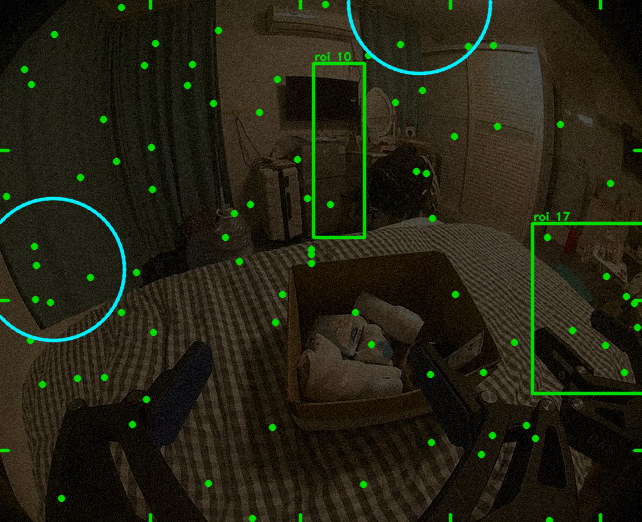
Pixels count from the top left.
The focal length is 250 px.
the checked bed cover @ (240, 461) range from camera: 0.20 m.
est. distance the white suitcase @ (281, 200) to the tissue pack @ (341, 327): 1.59 m.
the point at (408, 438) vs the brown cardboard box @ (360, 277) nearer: The point at (408, 438).
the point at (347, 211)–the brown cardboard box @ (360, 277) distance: 1.35 m.
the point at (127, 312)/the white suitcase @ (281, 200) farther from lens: The white suitcase @ (281, 200).
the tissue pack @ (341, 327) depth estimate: 0.29 m.
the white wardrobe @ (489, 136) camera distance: 1.59 m.
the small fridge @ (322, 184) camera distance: 1.84 m.
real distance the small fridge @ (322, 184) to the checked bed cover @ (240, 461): 1.88 m.
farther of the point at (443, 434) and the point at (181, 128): The point at (181, 128).
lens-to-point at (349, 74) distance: 1.74 m.
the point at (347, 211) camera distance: 1.59 m.
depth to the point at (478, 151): 1.78 m.
